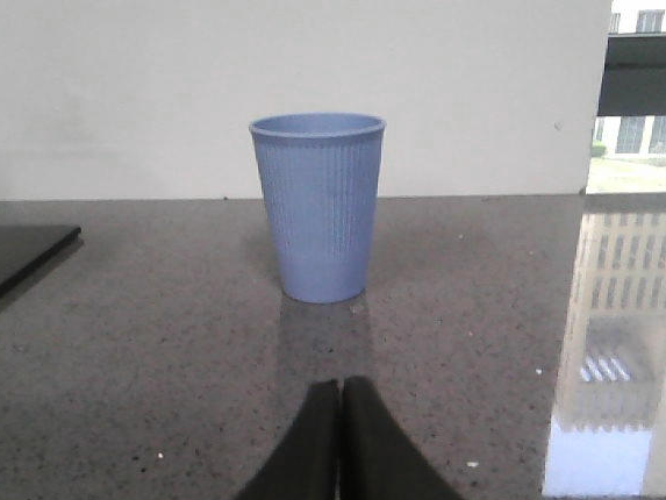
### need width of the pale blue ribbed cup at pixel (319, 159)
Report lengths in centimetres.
around 6.5 centimetres

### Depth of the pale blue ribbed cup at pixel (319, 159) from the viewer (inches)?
around 12.0 inches

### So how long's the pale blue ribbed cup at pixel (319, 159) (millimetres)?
around 122 millimetres

